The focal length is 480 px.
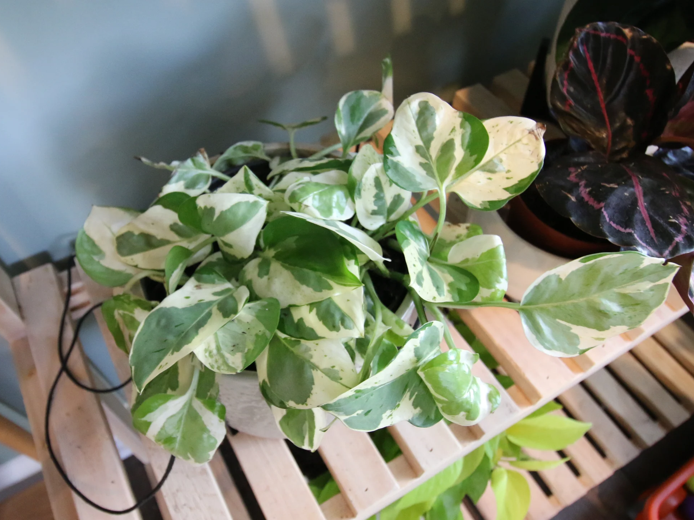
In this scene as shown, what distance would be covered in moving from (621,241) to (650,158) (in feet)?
0.42

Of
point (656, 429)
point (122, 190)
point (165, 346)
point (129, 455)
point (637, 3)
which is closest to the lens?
point (165, 346)

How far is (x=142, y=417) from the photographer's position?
379 millimetres

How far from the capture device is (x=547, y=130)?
662 mm

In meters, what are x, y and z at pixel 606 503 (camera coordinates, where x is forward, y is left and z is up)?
(1.02, -0.57, -0.53)

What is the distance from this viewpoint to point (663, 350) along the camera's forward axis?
0.89m

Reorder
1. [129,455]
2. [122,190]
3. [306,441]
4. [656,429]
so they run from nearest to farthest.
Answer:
[306,441] < [122,190] < [656,429] < [129,455]

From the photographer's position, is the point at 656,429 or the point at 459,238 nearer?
the point at 459,238

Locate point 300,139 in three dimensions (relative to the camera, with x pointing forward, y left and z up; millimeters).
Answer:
(759, 73, 190)

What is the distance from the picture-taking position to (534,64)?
27.3 inches

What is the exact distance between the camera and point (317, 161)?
0.44 m

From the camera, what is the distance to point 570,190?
0.37 m

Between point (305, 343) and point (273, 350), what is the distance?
0.09 feet

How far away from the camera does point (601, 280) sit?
33 centimetres

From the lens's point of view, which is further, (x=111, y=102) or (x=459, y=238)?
(x=111, y=102)

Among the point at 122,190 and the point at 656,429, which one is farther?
the point at 656,429

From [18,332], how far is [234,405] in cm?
34

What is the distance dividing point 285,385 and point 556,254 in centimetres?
33

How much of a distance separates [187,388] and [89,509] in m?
0.22

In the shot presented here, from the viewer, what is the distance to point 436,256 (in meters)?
0.41

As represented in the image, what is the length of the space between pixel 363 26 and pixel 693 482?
3.54 feet

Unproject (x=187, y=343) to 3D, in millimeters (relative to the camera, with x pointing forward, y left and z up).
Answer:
(318, 103, -54)

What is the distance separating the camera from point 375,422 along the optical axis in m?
0.32
